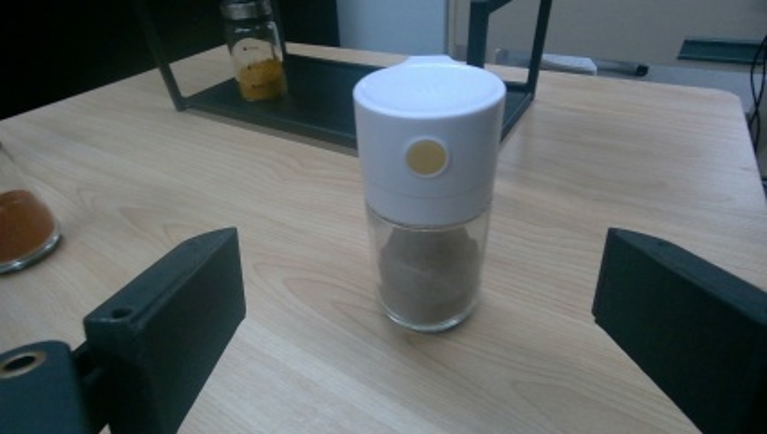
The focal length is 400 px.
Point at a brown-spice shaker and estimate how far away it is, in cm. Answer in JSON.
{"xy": [429, 192], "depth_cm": 16.4}
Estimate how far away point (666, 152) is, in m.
0.382
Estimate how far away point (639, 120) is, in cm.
44.1
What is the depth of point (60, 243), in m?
0.322
